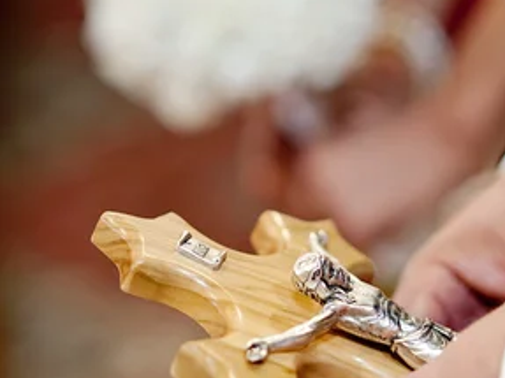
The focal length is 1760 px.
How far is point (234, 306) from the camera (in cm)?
80.4
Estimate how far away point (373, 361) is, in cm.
82.4
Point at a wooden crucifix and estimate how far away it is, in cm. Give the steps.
Pixel: (268, 313)
Edge pixels: (92, 239), (416, 366)
Span in the image = sqrt((416 - 92)**2 + (366 - 239)**2) = 348 px
Actual span ~ 16.0 cm
Distance = focal length * actual span / span in the image = 1760 * 16.0 / 348 = 80.9 cm
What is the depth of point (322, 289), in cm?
81.0
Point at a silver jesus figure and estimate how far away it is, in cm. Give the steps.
Pixel: (352, 315)
Edge pixels: (252, 340), (453, 338)
Span in the image = sqrt((453 - 252)**2 + (340 - 338)**2) = 201 px
Actual span ~ 9.3 cm
Distance = focal length * actual span / span in the image = 1760 * 9.3 / 201 = 81.4 cm
